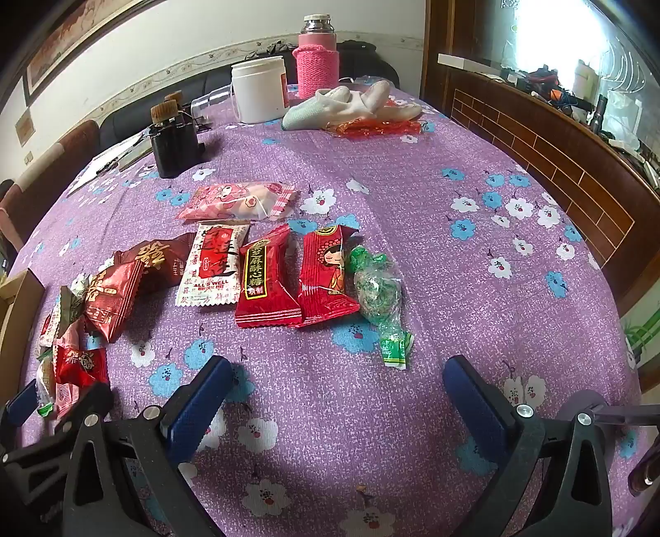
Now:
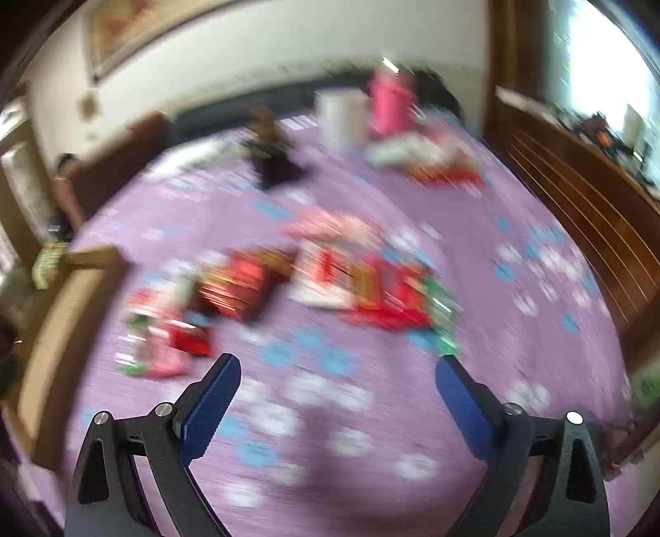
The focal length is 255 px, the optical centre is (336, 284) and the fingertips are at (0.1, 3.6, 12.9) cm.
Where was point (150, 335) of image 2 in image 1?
[52, 368]
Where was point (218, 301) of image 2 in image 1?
[93, 319]
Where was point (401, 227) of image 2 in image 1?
[316, 187]
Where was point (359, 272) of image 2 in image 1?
[256, 253]
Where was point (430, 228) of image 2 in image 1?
[354, 183]
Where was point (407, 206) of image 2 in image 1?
[325, 162]
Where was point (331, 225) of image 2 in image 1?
[226, 199]
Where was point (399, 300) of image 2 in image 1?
[309, 284]
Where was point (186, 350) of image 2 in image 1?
[75, 383]
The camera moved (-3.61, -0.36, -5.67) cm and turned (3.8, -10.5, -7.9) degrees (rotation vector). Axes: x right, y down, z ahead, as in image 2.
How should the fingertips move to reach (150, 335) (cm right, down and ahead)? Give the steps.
Match in image 1: (52, 368)
Lens distortion: too large to triangulate
Depth ≈ 17.6 cm
Right of the camera ≈ -16.3 cm
Down from the camera ≈ 4.4 cm
Offset = (right, down, depth) − fingertips = (-16.3, 4.4, 17.6) − (0.1, 3.6, 12.9) = (-16.4, 0.8, 4.7) cm
Would closing now pinch that exact spot? no
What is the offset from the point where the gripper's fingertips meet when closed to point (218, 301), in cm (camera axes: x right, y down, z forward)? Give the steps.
Match in image 1: (93, 319)
Lens distortion: too large to triangulate
Depth ≈ 17.9 cm
Right of the camera ≈ -9.0 cm
Down from the camera ≈ 1.3 cm
Offset = (right, down, depth) − fingertips = (-9.0, 1.3, 17.9) − (0.1, 3.6, 12.9) = (-9.1, -2.3, 5.0) cm
Would closing now pinch that exact spot? no
